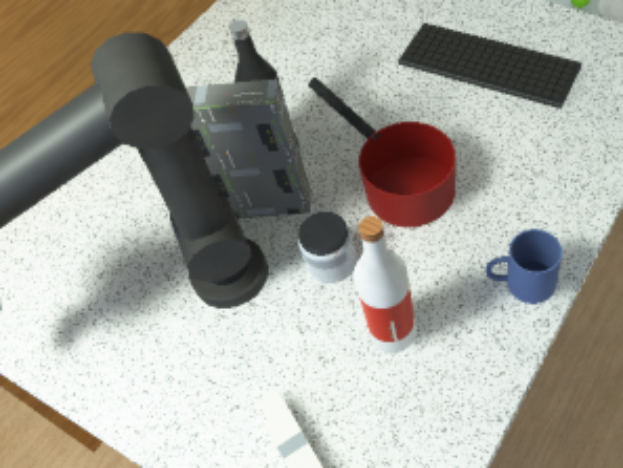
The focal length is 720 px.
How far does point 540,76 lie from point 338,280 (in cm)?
59.8

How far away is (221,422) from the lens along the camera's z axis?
113.2 cm

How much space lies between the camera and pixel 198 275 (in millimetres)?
1156

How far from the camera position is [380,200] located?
123.0 cm

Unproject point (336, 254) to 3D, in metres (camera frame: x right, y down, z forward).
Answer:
(0.042, 0.034, 1.166)

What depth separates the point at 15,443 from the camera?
2.114 m

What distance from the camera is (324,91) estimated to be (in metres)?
1.331

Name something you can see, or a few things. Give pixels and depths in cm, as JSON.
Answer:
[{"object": "bottle", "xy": [384, 290], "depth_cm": 98.3}, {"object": "pot", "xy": [401, 166], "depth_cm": 134.5}, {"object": "jar", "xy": [328, 246], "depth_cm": 115.5}, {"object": "box", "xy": [250, 147], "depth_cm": 118.6}]

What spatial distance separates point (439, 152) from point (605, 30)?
50.6cm

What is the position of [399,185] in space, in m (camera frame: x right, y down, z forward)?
(0.163, -0.090, 1.320)

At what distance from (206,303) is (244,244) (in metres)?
0.165

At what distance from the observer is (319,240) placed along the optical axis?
3.822 feet

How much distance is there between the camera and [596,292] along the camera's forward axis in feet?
6.604

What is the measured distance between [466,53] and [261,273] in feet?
2.115

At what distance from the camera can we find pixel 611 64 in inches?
55.19

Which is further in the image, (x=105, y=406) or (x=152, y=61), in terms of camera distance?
(x=105, y=406)
